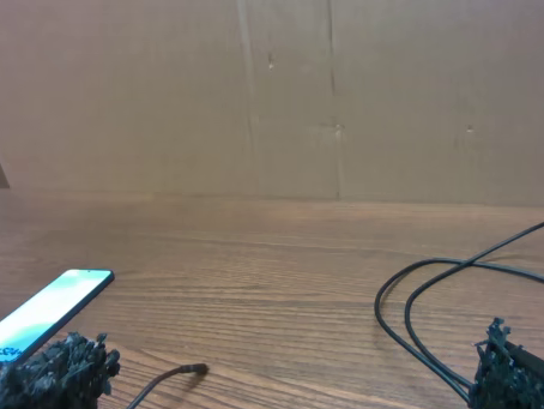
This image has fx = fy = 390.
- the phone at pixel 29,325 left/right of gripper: left
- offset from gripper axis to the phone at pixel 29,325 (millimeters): 289 left, 213 down
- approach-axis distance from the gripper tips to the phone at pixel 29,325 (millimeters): 257
